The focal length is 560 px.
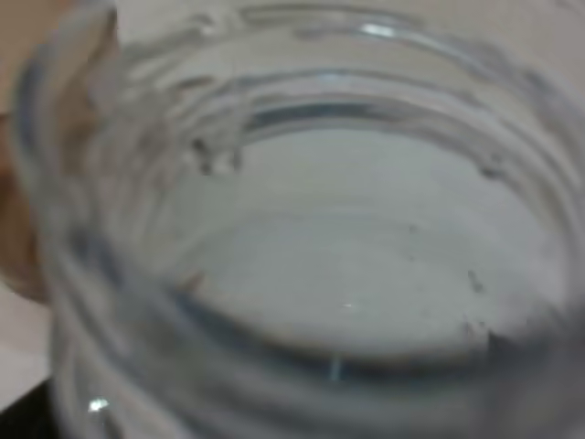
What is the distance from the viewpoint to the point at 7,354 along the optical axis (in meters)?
0.189

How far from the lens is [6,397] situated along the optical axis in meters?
0.181

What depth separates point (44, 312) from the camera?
0.196 meters

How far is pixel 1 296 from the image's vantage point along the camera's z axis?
0.658 ft

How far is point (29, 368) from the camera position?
18.6cm
